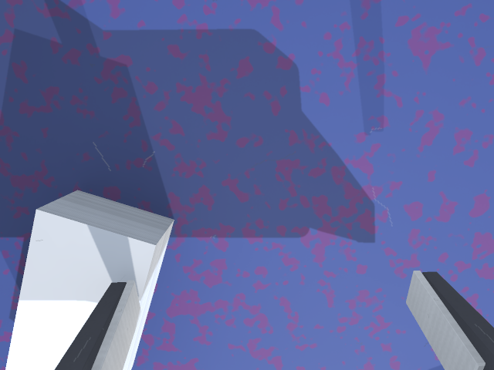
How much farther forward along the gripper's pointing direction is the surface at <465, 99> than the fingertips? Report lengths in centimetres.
roughly 4.2 centimeters
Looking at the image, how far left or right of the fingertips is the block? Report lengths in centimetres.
6.8 centimeters to the left
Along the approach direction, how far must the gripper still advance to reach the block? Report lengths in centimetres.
roughly 0.6 centimeters
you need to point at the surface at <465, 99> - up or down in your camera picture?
up
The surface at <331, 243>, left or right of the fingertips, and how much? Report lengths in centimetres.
2.8 centimeters to the right
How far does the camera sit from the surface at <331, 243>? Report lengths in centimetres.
roughly 15.1 centimeters
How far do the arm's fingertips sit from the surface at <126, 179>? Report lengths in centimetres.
roughly 7.5 centimeters
